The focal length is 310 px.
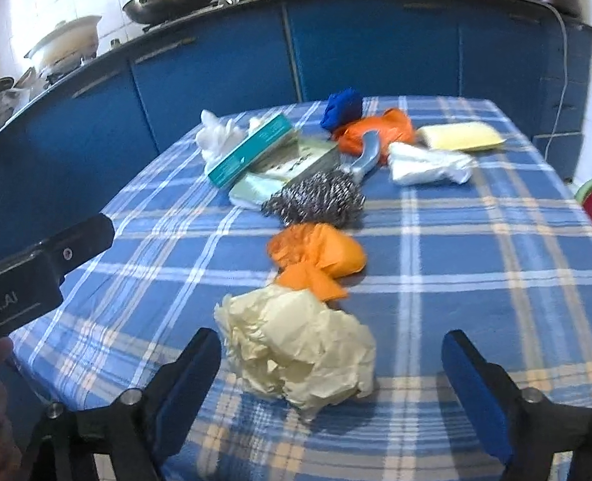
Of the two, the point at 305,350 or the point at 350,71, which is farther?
the point at 350,71

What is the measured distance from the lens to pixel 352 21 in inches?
23.30

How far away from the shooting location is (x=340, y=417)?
122 mm

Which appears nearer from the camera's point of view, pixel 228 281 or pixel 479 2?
pixel 228 281

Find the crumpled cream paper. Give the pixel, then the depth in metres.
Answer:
(299, 352), 0.105 metres

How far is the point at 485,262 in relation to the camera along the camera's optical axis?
166 mm

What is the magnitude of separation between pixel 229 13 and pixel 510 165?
646 millimetres

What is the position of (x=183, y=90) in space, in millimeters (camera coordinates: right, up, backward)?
(-276, 354, -636)

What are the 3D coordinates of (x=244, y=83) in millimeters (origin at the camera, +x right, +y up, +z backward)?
(-130, 369, -656)

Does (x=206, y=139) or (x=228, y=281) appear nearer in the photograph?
(x=228, y=281)

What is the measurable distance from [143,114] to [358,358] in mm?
760

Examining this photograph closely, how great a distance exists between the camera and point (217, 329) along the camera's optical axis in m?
0.179

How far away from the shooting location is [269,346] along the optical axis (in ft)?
0.354

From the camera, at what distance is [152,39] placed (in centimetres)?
54.4

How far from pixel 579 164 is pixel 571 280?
1.439 metres

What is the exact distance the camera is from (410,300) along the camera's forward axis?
163 millimetres

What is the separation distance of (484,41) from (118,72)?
3.225ft

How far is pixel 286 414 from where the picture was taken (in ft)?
0.423
